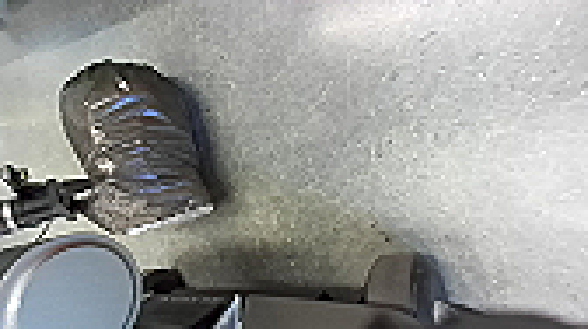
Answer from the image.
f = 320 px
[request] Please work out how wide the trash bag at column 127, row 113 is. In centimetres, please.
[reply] 18.9
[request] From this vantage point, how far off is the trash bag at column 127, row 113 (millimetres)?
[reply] 517
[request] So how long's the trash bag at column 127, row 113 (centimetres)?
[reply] 28.0
